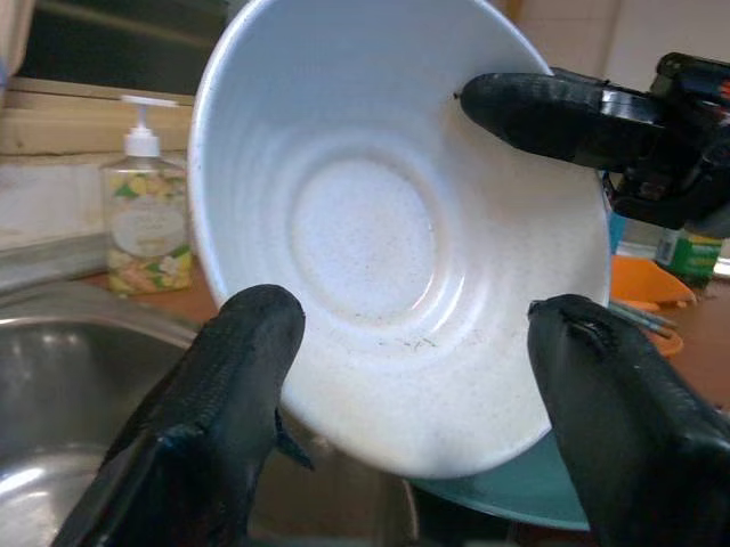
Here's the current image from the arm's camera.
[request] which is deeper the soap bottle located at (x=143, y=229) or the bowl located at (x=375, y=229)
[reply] The soap bottle, it's more distant.
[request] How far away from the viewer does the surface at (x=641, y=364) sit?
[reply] 6.9 centimetres.
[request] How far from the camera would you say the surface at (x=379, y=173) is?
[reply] 20.2 centimetres.
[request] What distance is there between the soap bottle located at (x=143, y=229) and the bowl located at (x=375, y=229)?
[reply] Just about 31.0 centimetres.
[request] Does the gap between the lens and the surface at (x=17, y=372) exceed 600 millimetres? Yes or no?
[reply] No.
